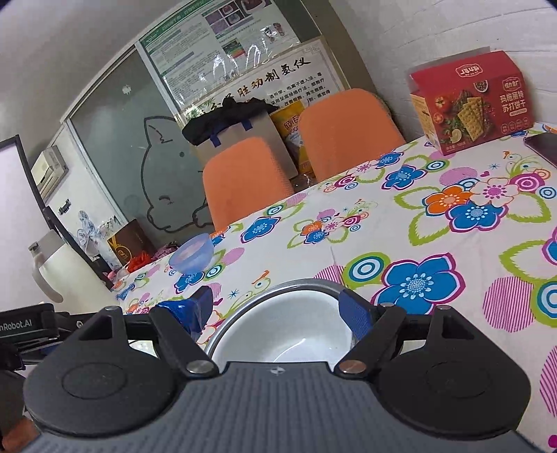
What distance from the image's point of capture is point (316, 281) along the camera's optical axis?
22.5 centimetres

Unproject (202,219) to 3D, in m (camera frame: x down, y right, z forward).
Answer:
(-0.060, -0.525, 1.745)

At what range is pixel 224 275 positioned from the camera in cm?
43.0

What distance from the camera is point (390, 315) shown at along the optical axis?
0.09 m

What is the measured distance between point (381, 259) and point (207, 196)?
0.93 metres

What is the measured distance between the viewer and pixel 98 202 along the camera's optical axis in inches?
68.35

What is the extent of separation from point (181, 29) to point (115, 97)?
653mm

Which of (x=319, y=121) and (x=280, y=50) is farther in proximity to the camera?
(x=280, y=50)

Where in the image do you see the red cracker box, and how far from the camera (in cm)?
[472,101], 31.7 cm

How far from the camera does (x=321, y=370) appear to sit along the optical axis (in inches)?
2.21

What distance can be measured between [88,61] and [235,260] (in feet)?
5.35

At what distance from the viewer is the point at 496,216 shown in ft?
0.70

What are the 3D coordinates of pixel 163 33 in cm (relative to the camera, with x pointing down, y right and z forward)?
(-117.7, -70.2, 113.0)

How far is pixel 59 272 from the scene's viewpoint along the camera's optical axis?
0.42 metres

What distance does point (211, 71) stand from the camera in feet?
4.14

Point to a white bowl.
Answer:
(289,335)

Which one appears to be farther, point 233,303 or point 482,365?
point 233,303

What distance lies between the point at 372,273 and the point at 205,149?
122.7 cm

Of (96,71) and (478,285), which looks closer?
(478,285)
